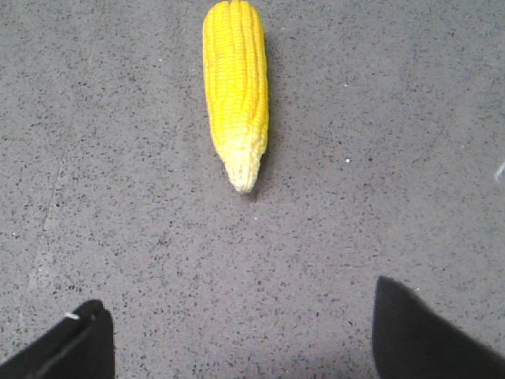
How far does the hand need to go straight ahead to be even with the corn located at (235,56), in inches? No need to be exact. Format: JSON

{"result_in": 10}

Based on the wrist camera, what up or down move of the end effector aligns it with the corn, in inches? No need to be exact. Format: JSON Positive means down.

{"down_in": -2}

